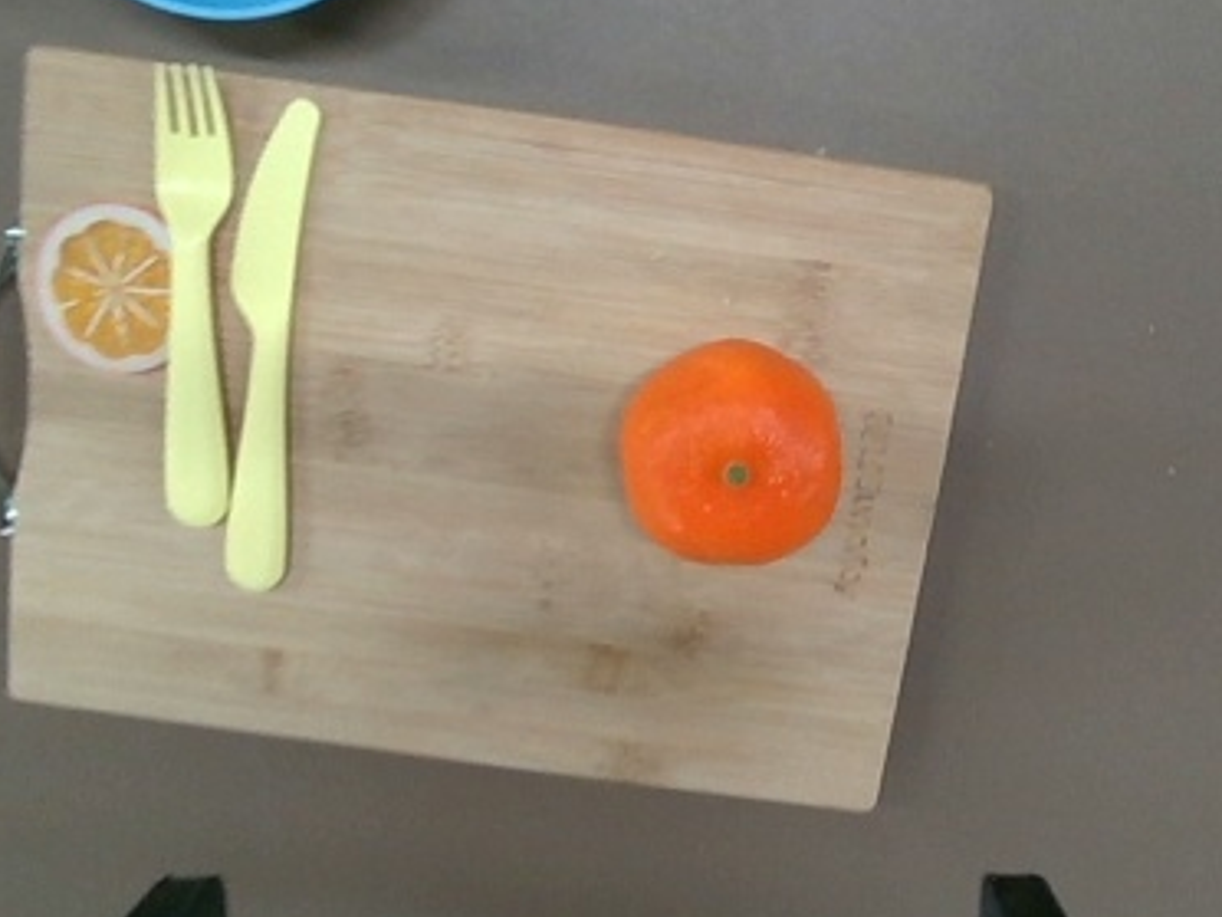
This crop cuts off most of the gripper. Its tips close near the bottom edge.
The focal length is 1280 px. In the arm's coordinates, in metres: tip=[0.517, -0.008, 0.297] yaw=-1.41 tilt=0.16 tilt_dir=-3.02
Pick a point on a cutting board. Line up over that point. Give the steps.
Cutting board: pixel (474, 606)
Where the gripper would land: (657, 432)
Gap right in the image ≈ -0.070 m
Gap up in the image ≈ -0.078 m
Image right, in the arm's axes = (cos(yaw), sin(yaw)) = (cos(-1.41), sin(-1.41)) = (0.160, -0.987)
Image up, in the arm's axes = (-sin(yaw), cos(yaw)) = (0.987, 0.160)
Move = gap right · image right + gap up · image up = -0.070 · (0.160, -0.987) + (-0.078) · (0.987, 0.160) = (-0.088, 0.057) m
Target = tip + move = (0.517, -0.008) + (-0.088, 0.057) = (0.429, 0.049) m
Distance to move = √((-0.088)² + 0.057²) = 0.105 m
Lined up before the move (within 0.02 m)? 0.105 ≥ 0.02, so no
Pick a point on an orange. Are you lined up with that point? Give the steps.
Orange: pixel (730, 448)
Where the gripper would land: (657, 432)
Gap right in the image ≈ 0.023 m
Gap up in the image ≈ -0.005 m
Image right, in the arm's axes = (cos(yaw), sin(yaw)) = (cos(-1.41), sin(-1.41)) = (0.160, -0.987)
Image up, in the arm's axes = (-sin(yaw), cos(yaw)) = (0.987, 0.160)
Move = gap right · image right + gap up · image up = 0.023 · (0.160, -0.987) + (-0.005) · (0.987, 0.160) = (-0.001, -0.024) m
Target = tip + move = (0.517, -0.008) + (-0.001, -0.024) = (0.516, -0.032) m
Distance to move = √((-0.001)² + (-0.024)²) = 0.024 m
Lined up (within 0.02 m)? 0.024 ≥ 0.02, so no
